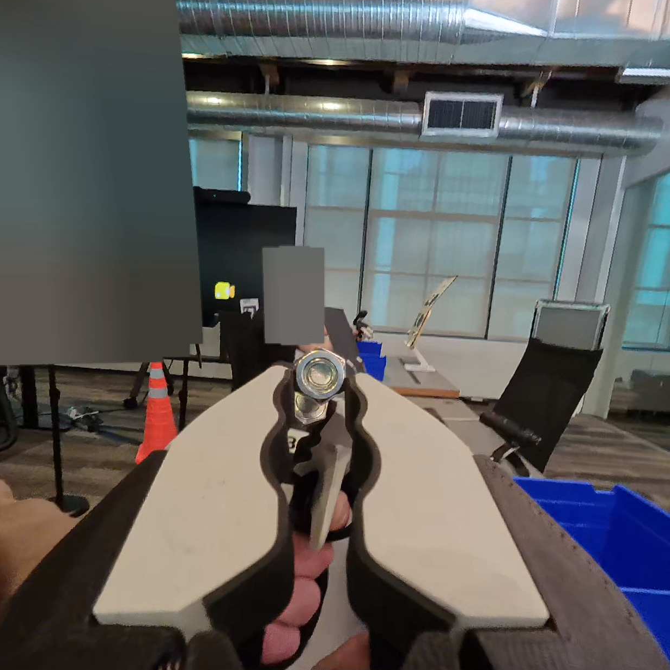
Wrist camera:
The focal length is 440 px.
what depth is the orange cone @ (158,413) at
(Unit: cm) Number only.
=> 270
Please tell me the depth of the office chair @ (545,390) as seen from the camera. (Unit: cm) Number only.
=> 128
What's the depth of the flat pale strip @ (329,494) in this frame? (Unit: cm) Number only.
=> 18
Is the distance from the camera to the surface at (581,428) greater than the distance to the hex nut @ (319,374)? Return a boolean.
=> True
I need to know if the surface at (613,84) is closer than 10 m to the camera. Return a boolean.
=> True
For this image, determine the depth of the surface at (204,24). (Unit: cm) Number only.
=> 319
